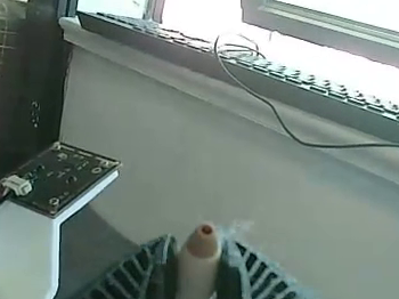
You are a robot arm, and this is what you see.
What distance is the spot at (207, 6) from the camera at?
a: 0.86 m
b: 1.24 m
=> b
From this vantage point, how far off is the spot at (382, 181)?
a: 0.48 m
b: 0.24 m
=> a
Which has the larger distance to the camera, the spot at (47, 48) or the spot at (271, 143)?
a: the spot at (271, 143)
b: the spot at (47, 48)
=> b
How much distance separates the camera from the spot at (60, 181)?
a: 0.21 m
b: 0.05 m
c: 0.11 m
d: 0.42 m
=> a
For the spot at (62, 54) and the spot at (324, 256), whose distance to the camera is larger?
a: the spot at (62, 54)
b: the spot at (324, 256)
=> a
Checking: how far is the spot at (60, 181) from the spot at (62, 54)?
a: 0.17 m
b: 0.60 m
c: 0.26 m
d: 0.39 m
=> b
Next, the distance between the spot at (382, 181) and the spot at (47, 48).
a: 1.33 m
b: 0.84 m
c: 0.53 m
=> c
